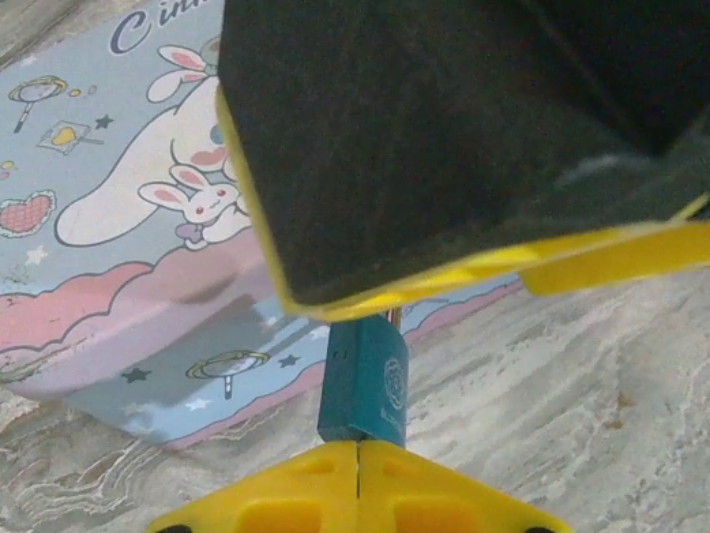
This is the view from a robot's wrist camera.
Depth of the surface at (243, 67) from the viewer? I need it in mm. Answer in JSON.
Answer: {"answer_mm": 62}
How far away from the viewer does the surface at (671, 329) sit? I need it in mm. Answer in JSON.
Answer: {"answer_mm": 162}
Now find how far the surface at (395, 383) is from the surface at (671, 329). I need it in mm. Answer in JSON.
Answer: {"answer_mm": 109}
